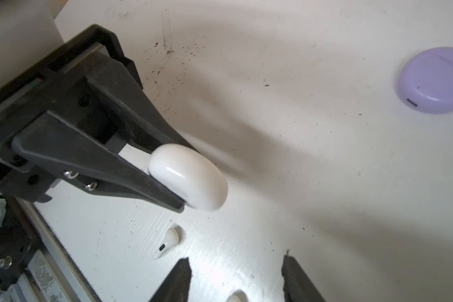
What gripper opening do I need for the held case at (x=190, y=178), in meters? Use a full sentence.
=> The width across the held case at (x=190, y=178) works out to 0.023 meters.
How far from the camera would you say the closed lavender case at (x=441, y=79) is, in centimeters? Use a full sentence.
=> The camera is separated from the closed lavender case at (x=441, y=79) by 15.1 centimeters.
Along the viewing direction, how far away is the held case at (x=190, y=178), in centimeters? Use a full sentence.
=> Looking through the camera, the held case at (x=190, y=178) is about 9.9 centimeters away.
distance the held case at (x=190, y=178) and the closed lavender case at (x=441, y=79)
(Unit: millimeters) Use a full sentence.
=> Taking depth into account, the held case at (x=190, y=178) and the closed lavender case at (x=441, y=79) are 196 millimeters apart.
